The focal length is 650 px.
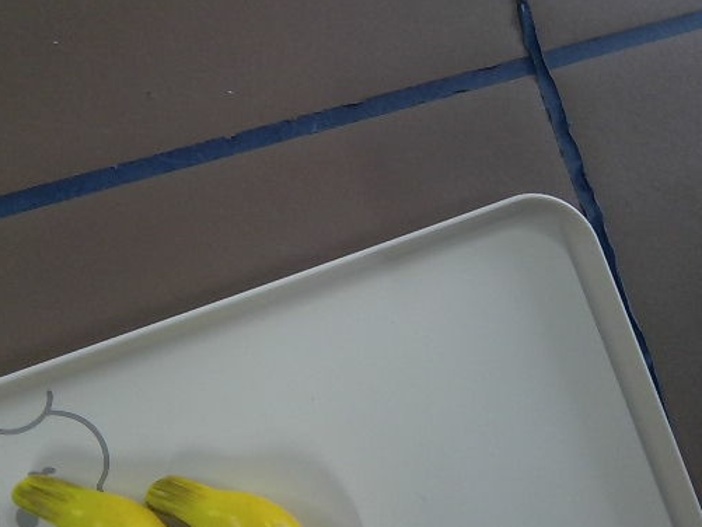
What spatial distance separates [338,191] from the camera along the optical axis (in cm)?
31.9

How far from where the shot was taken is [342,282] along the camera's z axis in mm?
311

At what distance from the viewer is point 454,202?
0.329 metres

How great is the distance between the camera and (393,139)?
32.8 centimetres

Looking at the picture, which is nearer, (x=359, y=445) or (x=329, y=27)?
(x=359, y=445)

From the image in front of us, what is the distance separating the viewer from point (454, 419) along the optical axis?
12.27 inches

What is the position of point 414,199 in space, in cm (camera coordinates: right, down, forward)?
(3.1, -3.1, 32.5)

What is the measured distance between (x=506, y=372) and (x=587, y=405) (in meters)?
0.045

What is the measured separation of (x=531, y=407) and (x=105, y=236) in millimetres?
218

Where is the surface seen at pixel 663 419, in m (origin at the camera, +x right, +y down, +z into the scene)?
(0.153, 0.076, 0.319)

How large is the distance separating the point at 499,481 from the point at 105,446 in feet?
0.602

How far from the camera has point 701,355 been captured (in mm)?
343

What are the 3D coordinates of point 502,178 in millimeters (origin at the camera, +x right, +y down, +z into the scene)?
(77, -43, 336)

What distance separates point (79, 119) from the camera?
30.1 cm

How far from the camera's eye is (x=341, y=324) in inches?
12.13

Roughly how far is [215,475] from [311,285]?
0.097 metres

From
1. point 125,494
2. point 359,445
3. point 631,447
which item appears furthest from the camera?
point 631,447

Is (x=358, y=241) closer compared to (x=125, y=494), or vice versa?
(x=125, y=494)

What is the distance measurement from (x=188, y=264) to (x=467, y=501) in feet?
0.567

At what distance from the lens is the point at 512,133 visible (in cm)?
34.0

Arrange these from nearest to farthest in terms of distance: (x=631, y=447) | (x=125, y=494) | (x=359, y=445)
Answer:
1. (x=125, y=494)
2. (x=359, y=445)
3. (x=631, y=447)

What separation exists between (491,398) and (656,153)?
0.527 feet
